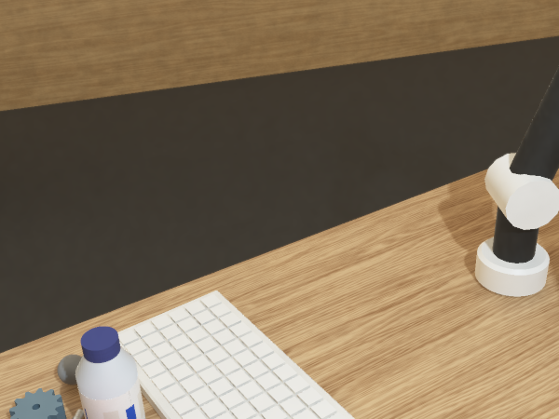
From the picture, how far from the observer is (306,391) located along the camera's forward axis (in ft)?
2.234

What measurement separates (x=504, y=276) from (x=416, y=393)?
0.578 ft

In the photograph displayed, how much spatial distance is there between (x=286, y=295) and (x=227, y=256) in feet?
5.709

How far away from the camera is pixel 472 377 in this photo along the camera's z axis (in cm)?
71.3

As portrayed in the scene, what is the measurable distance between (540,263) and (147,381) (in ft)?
1.357

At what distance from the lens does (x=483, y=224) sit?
0.935m

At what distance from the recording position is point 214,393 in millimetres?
685

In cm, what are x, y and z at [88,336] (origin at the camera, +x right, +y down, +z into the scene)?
(-15.4, 10.2, 61.7)

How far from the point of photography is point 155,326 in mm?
768

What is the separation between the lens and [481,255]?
0.822 m

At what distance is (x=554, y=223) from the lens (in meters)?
0.931

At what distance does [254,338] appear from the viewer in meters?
0.745

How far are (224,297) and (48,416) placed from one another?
0.220 m

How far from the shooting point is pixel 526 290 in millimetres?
805

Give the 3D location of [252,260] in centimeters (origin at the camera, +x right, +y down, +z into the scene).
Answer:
(-3.2, 5.8, 88.9)

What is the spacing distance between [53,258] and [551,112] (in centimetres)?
213.3

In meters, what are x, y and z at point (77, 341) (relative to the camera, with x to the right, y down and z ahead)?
(-0.204, 0.133, 0.776)
